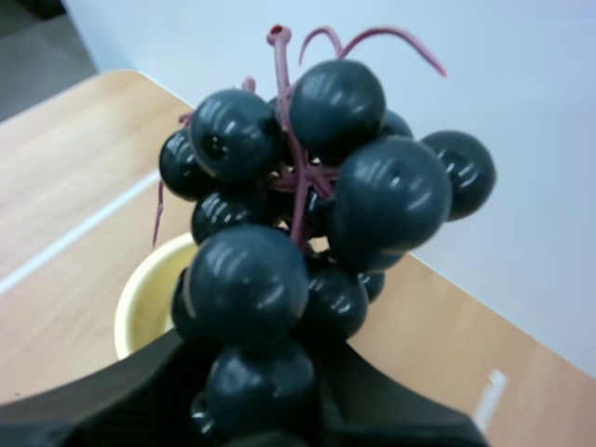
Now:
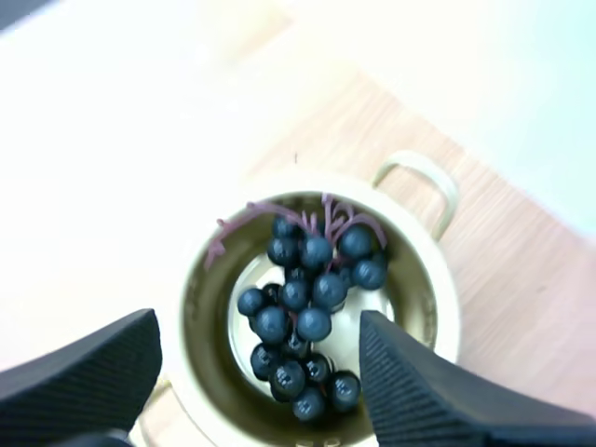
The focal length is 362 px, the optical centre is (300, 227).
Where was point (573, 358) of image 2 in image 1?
[413, 337]
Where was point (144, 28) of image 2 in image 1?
[89, 126]
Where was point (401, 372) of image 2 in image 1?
on the gripper
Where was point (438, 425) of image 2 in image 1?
on the gripper
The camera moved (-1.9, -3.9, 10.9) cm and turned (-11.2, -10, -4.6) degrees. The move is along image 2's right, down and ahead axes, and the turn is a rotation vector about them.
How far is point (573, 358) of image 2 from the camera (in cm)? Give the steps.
In image 1: (413, 337)
Lens distortion: small
Without the rotation = (413, 337) rotated by (11.2, 10, 4.6) degrees = (474, 279)
Disparity in x = 474 - 573 = -99 px
Pixels from centre = 474 - 300 = 174 px
Depth = (focal length · move right - pixels from centre · move ahead) / disparity = (362 · (-1.9) - 174 · 10.9) / (-99) = (-687.8 - 1896.6) / (-99) = -2584.4 / (-99) = 26.1 cm
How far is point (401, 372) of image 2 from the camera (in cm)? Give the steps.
In image 1: it moves with the camera, so can't triangulate
Depth by eye ≈ 8.1 cm
